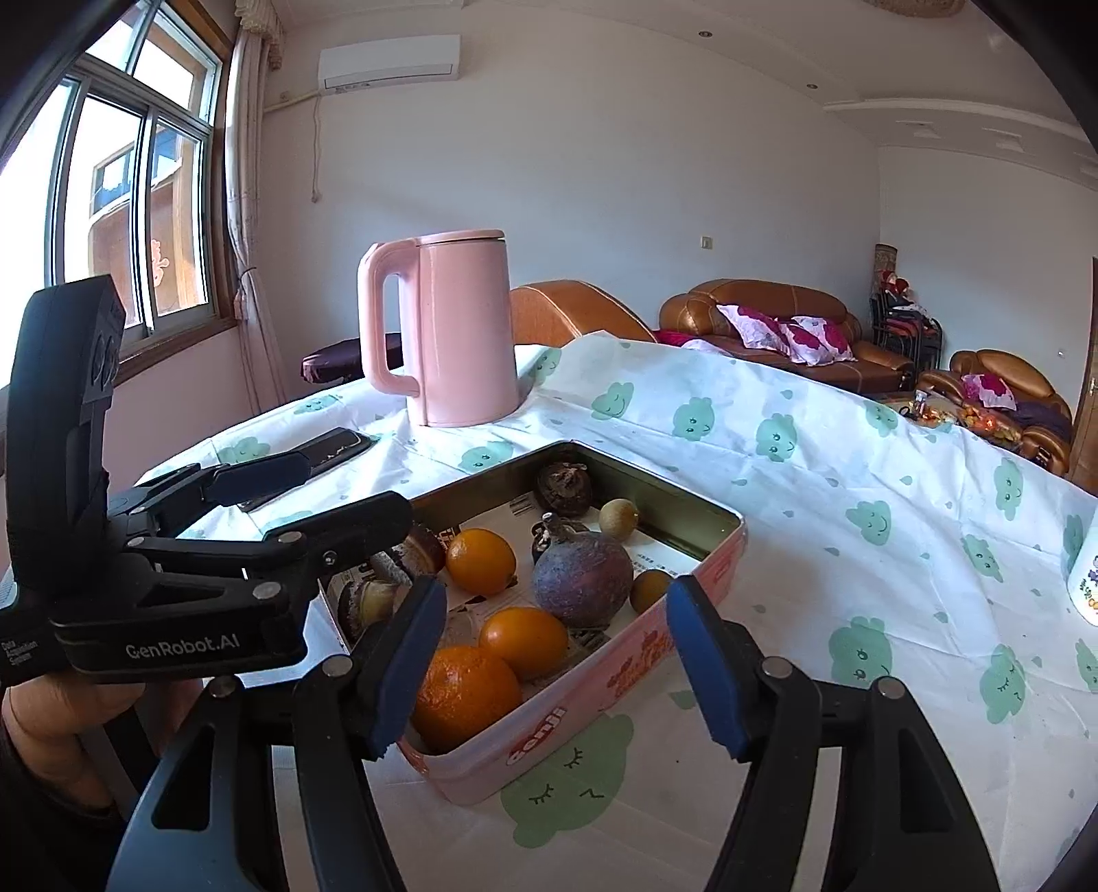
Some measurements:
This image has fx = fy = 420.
the orange near (478,556) is the destination; in depth from the camera, the pink kettle near (459,379) goes closer
Looking at the image, the orange near (478,556) is positioned relative to the pink kettle near (459,379) in this vertical direction: down.
